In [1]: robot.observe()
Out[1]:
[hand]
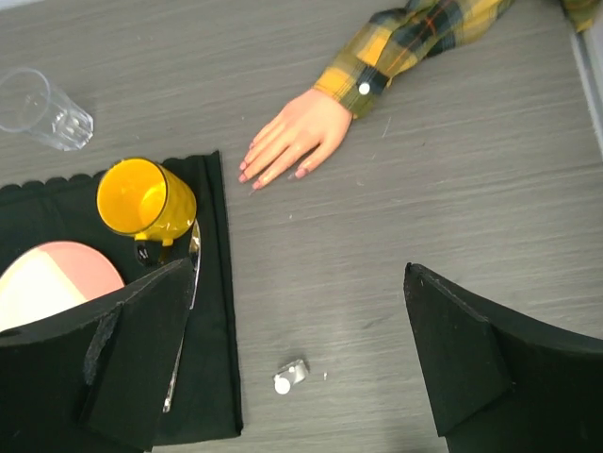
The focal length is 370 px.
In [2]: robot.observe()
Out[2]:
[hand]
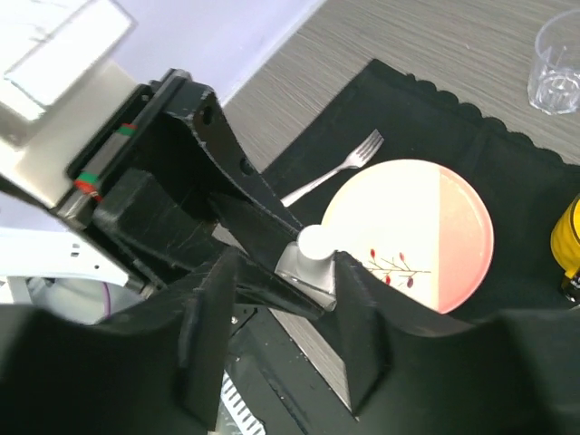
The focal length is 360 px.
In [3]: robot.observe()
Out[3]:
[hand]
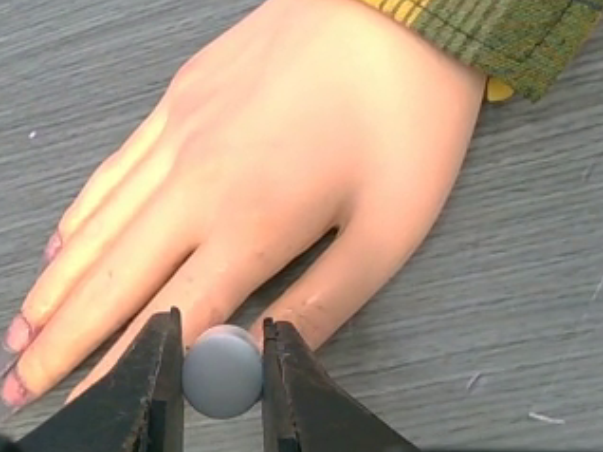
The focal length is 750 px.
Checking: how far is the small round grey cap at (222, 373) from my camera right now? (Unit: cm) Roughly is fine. Around 13cm.
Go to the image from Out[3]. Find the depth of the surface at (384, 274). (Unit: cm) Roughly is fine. 19cm, roughly.
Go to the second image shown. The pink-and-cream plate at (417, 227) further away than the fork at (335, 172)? No.
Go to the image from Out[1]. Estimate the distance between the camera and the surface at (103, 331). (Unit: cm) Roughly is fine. I'd say 8cm.
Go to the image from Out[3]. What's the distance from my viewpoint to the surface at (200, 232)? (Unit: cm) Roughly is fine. The depth is 19cm.
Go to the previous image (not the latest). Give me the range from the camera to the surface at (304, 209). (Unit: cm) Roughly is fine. 51cm.
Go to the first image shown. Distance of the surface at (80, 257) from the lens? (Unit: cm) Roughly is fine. 48cm.
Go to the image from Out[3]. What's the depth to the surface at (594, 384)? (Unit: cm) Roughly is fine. The surface at (594, 384) sits about 19cm away.
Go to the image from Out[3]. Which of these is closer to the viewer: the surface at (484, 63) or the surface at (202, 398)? The surface at (202, 398) is nearer.
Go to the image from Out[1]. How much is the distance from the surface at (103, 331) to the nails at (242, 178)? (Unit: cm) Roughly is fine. approx 40cm
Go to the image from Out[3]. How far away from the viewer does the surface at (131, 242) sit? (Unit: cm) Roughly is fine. Estimated at 20cm.
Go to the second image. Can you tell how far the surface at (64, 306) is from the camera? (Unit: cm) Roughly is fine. The camera is 63cm from the surface at (64, 306).
